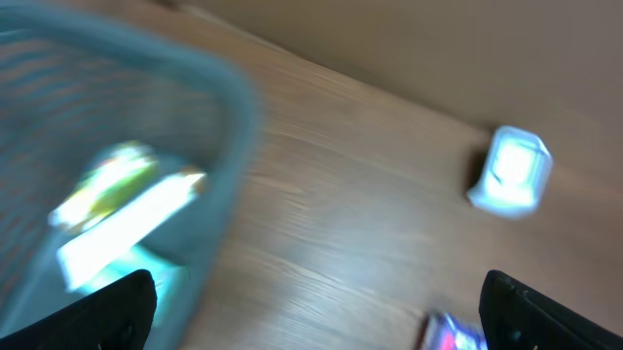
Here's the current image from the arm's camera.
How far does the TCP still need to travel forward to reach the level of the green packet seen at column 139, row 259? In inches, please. 11 in.
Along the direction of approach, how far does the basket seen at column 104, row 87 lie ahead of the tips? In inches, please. 12 in.
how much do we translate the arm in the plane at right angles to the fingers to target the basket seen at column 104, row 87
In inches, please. 10 in left and 0 in up.
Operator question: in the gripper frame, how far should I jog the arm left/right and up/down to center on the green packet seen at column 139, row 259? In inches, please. 10 in left and 9 in down.
